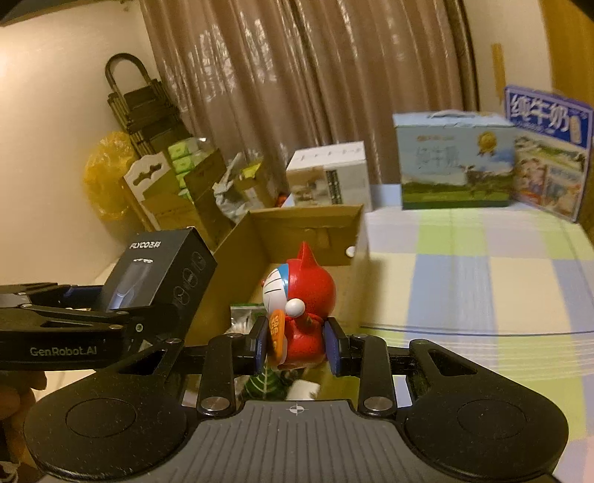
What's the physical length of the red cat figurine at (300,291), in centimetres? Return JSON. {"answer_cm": 5.6}
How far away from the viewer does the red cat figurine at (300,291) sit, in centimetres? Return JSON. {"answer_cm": 13.6}
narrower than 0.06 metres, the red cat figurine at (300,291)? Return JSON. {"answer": true}
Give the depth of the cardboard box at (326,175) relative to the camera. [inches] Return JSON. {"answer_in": 23.1}
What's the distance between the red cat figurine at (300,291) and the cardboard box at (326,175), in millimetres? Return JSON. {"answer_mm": 496}
